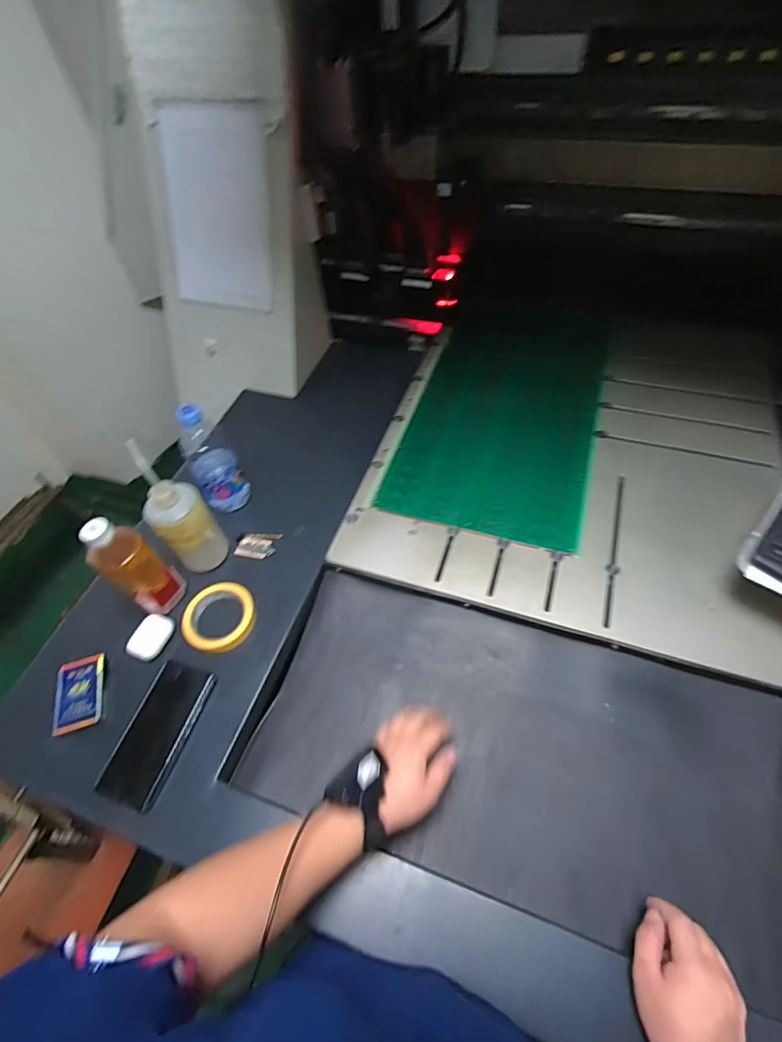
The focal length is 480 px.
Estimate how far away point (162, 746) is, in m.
0.60
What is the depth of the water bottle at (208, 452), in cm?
75.5
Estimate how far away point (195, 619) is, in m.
0.68
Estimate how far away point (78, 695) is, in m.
0.62
